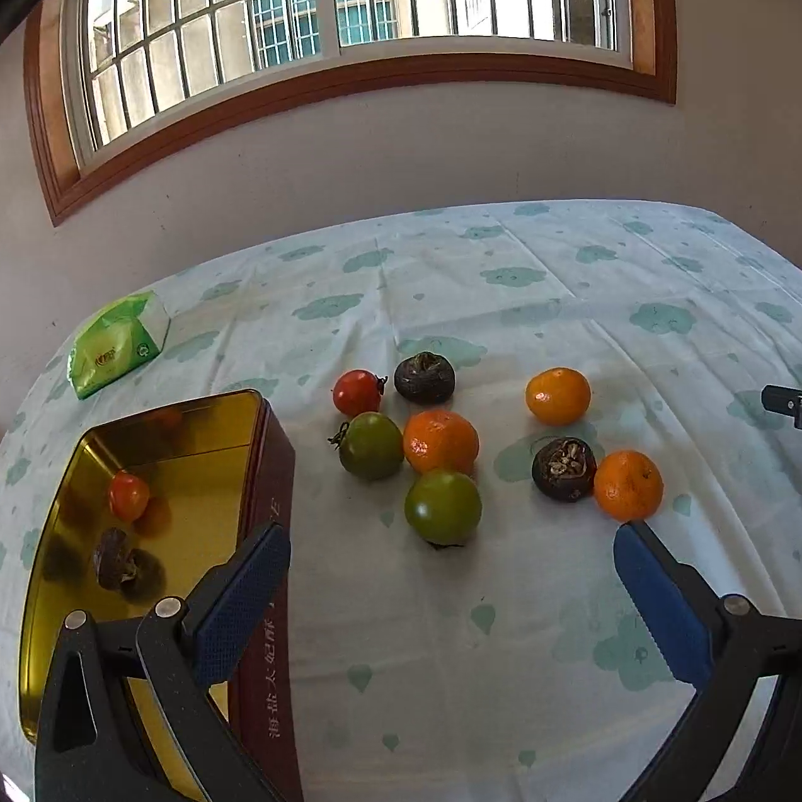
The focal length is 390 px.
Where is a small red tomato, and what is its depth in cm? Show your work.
Pixel: (358, 390)
Endpoints: (334, 386), (380, 400)
Apparent span = sqrt((380 - 334)^2 + (400 - 386)^2) = 48 px
Physical span ≈ 3.1 cm
Distance = focal length * physical span / apparent span = 390 * 3.1 / 48 = 25.2 cm
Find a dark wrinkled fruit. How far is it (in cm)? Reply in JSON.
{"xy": [565, 465], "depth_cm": 19.0}
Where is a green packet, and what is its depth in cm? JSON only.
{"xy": [127, 331], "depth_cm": 30.1}
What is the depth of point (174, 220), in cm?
60.9
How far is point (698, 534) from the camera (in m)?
0.173
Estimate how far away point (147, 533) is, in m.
0.190
